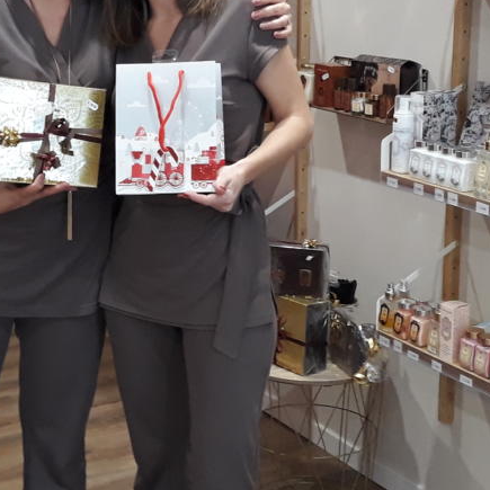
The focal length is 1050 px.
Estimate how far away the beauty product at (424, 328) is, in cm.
247.1
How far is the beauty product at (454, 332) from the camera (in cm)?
238.3
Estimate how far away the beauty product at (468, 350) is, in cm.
255.2
